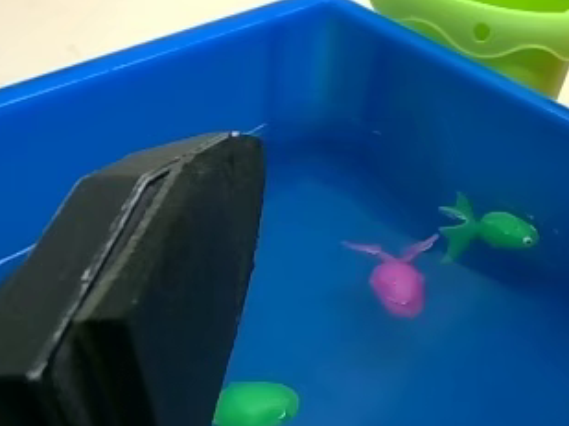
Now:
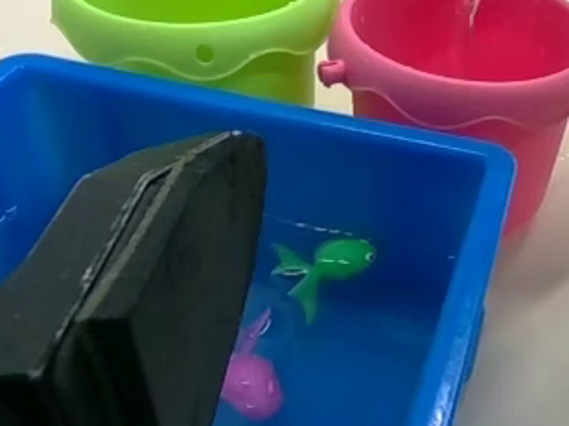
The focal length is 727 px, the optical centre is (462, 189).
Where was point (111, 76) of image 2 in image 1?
[394, 29]
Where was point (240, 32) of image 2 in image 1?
[517, 21]
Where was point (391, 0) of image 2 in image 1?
out of view
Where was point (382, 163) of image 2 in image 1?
out of view
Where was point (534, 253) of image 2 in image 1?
out of view
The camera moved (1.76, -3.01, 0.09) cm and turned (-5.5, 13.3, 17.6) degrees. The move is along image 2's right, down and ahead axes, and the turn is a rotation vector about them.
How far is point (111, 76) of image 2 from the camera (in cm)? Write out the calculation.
Same point in image 1: (394, 29)
Lens distortion: small
With the camera's turn undone = (394, 29) rotated by (5.5, -13.3, -17.6) degrees = (153, 1)
Parallax in y = 1 - 76 = -75 px
Pixels from centre = 1 - 189 = -188 px
Depth = (focal length · move down - pixels from centre · move ahead) / parallax = (727 · (-3.01) - (-188) · 0.09) / (-75) = (-2188.27 - (-16.92)) / (-75) = -2171.35 / (-75) = 29.0 cm
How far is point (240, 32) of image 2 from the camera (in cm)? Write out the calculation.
Same point in image 1: (517, 21)
Lens distortion: small
With the camera's turn undone = (517, 21) rotated by (5.5, -13.3, -17.6) degrees = (282, -40)
Parallax in y = -40 - 32 = -72 px
Pixels from centre = -40 - 189 = -229 px
Depth = (focal length · move down - pixels from centre · move ahead) / parallax = (727 · (-3.01) - (-229) · 0.09) / (-72) = (-2188.27 - (-20.61)) / (-72) = -2167.66 / (-72) = 30.1 cm
